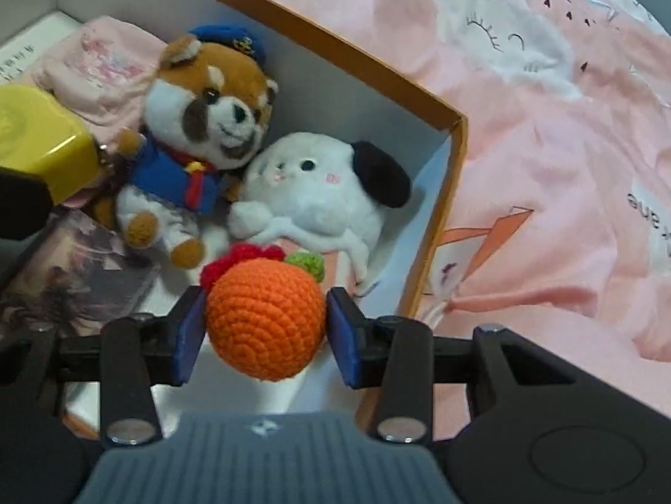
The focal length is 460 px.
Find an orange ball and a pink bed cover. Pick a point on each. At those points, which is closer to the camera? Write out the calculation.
Orange ball: at (267, 313), depth ≈ 12.2 cm
Pink bed cover: at (605, 230), depth ≈ 26.2 cm
Comparison: 12.2 < 26.2
Closer: orange ball
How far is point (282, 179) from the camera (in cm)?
23.7
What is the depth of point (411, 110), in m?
0.240
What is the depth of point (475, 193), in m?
0.283
